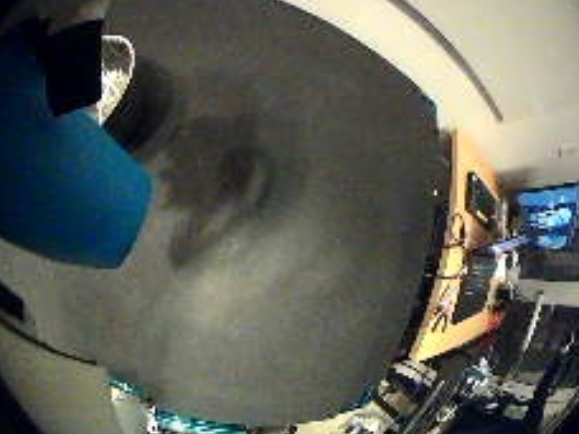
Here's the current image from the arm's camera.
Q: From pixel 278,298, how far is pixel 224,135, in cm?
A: roughly 25.4 cm
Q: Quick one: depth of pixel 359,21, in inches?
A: roughly 12.1 in
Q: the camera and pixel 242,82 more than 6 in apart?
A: yes
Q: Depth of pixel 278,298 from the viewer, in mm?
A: roughly 281 mm
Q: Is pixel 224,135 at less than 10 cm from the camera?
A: no
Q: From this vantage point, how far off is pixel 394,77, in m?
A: roughly 0.372 m
